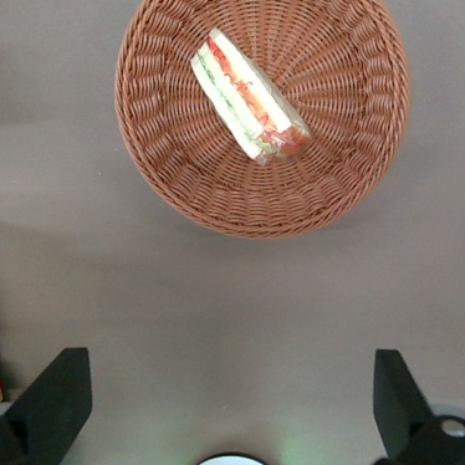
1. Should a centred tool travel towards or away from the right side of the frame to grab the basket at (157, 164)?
away from
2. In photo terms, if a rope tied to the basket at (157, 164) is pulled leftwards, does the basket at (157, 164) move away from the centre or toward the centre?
away from the centre
